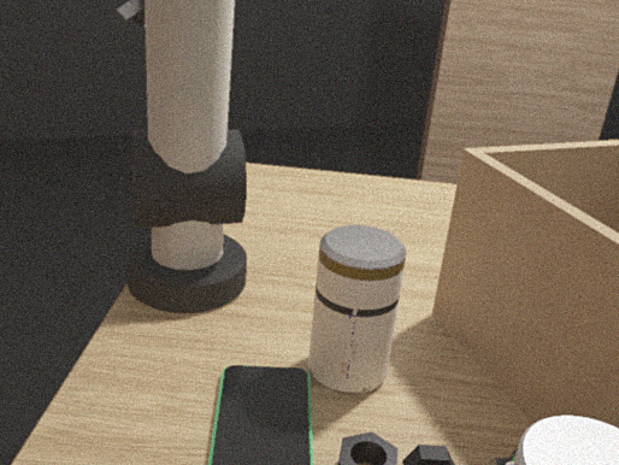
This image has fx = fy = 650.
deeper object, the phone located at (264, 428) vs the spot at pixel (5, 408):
the spot at pixel (5, 408)
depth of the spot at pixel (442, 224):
81.7 cm
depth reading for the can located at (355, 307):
47.5 cm
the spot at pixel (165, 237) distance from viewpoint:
58.9 cm
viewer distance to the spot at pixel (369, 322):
48.1 cm
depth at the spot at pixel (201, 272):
59.7 cm
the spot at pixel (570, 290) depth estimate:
45.1 cm
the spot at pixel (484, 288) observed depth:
54.4 cm
